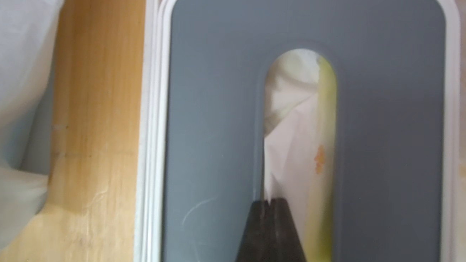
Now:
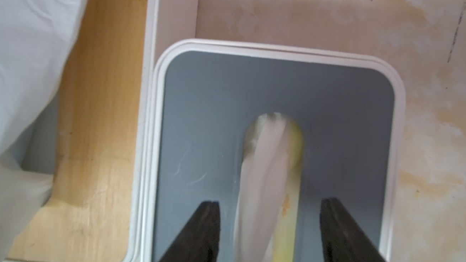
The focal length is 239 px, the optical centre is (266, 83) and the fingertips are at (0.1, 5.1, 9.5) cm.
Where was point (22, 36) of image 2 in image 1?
out of view
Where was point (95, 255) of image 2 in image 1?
out of view
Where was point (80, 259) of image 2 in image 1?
out of view
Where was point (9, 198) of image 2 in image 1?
out of view
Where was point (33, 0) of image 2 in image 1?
out of view
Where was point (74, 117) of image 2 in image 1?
[70, 108]
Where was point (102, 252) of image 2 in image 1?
out of view
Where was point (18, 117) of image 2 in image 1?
out of view
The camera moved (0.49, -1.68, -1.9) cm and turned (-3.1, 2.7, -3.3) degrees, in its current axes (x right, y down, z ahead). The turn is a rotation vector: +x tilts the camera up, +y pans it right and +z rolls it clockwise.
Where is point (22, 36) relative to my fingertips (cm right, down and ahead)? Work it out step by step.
Same point in image 1: out of view, so can't triangulate
Estimated depth: about 8.5 cm
Right of the camera: about -8.6 cm
Down from the camera: about -1.5 cm
From the fingertips = (right, down, depth) - fingertips = (-8.6, -1.5, 8.5) - (0.1, 5.1, 9.5) = (-8.7, -6.6, -1.0) cm
Would closing now pinch that exact spot? no
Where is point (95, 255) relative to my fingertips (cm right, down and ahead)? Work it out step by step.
Same point in image 1: out of view, so can't triangulate
Estimated depth: about 12.3 cm
Right of the camera: about -8.8 cm
Down from the camera: about 8.3 cm
From the fingertips = (right, down, depth) - fingertips = (-8.8, 8.3, 12.3) - (0.1, 5.1, 9.5) = (-8.9, 3.2, 2.8) cm
Would closing now pinch that exact spot? no
